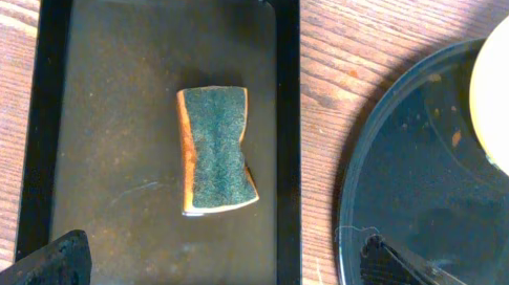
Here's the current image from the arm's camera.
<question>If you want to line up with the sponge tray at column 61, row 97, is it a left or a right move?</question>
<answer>left</answer>
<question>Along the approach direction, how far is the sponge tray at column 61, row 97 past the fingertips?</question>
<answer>0.176 metres</answer>
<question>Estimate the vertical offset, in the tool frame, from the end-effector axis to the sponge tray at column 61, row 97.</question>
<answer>down by 0.022 metres</answer>
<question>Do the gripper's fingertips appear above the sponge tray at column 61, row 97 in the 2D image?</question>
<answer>no</answer>
